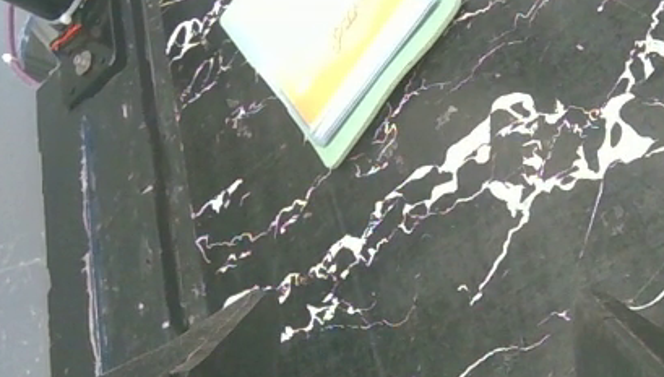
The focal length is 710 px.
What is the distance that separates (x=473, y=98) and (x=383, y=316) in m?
0.105

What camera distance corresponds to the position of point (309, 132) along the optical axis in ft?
1.168

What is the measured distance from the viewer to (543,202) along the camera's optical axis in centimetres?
27.4

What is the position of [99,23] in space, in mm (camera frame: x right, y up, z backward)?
(-174, 125, -569)

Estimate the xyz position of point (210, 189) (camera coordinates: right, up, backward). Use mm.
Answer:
(-69, -1, -427)

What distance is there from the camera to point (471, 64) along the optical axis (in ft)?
1.039

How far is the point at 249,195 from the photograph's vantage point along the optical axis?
400 mm

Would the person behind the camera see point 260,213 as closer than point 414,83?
No

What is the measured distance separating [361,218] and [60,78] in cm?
35.1

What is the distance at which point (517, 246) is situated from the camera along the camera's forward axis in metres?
0.277

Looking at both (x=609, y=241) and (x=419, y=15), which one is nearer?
(x=609, y=241)

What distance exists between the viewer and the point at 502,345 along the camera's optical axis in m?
0.270

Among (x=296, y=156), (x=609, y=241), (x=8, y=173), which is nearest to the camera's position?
(x=609, y=241)

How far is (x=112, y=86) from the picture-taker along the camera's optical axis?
54.5 centimetres

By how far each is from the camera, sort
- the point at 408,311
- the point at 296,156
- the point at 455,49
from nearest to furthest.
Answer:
the point at 408,311 < the point at 455,49 < the point at 296,156

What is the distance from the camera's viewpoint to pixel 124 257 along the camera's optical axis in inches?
18.66

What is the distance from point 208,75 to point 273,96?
6.9 cm

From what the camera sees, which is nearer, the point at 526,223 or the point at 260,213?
the point at 526,223

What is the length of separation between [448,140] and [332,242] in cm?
7.9

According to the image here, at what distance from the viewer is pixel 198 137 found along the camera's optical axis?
44.9cm

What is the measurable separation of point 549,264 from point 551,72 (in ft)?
0.267

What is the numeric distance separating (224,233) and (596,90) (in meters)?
0.223

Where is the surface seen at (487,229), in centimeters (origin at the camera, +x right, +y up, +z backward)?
(6.5, -1.7, -28.9)
